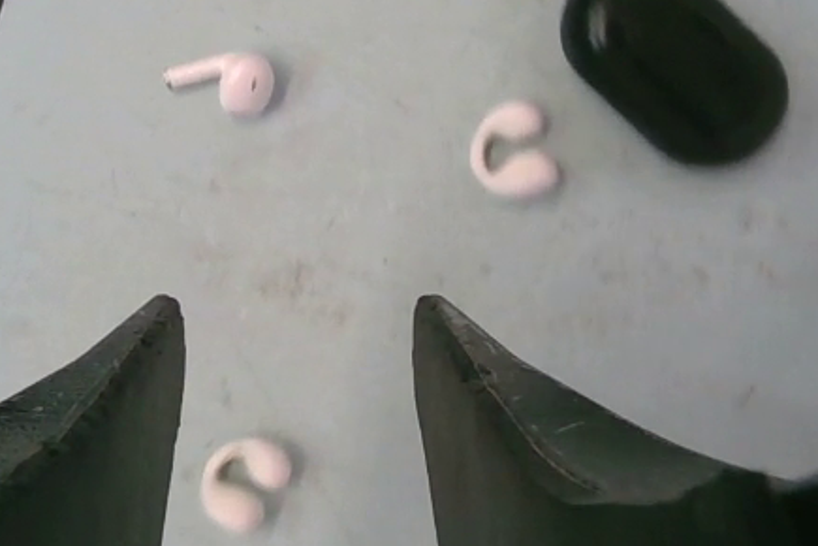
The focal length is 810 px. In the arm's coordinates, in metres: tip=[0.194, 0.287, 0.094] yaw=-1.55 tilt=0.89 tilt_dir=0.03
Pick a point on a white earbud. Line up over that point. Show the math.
White earbud: at (527, 177)
Going straight down, the gripper lands at: (302, 280)
Gap right in the picture ≈ 0.064 m
Gap up in the picture ≈ 0.029 m
Picture right, in the arm's axes = (cos(yaw), sin(yaw)) = (cos(-1.55), sin(-1.55)) = (0.021, -1.000)
Picture up, in the arm's axes = (-sin(yaw), cos(yaw)) = (1.000, 0.021)
Move = gap right × picture right + gap up × picture up = 0.064 × (0.021, -1.000) + 0.029 × (1.000, 0.021) = (0.030, -0.063) m
Target = tip + move = (0.194, 0.287) + (0.030, -0.063) = (0.224, 0.224) m
Distance to move = √(0.030² + (-0.063)²) = 0.070 m
Lined up before moving (within 0.02 m)? 0.070 ≥ 0.02, so no
